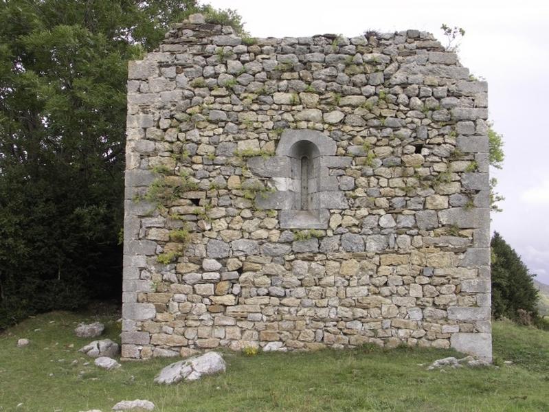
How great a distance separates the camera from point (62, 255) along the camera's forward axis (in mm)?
12781

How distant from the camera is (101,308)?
43.7 feet

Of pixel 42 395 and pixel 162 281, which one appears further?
pixel 162 281

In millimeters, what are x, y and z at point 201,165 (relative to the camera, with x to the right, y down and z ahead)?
(-1255, -693, 9289)

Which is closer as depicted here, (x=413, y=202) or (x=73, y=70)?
(x=413, y=202)

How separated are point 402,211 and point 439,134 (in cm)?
147

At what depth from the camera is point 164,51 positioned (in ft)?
31.3

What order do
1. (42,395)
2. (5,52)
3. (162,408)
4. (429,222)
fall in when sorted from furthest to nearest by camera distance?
(5,52), (429,222), (42,395), (162,408)

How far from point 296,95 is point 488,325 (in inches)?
198

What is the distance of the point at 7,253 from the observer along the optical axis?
1205 centimetres

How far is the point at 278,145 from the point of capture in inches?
364

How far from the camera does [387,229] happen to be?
29.9 ft

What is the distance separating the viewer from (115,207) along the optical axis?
45.2ft

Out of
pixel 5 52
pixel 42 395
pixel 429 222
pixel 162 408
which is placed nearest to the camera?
pixel 162 408

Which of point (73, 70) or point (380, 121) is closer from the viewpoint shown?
point (380, 121)

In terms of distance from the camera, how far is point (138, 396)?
731 cm

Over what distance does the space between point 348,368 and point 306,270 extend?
1.84 m

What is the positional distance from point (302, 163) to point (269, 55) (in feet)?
6.52

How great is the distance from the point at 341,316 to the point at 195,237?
2.80 m

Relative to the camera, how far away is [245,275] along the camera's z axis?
912 cm

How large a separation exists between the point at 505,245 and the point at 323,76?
10058 mm

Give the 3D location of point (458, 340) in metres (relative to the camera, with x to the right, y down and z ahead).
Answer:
(3.04, 2.23, 8.91)

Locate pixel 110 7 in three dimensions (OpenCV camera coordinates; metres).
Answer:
(-4.56, -5.55, 15.04)
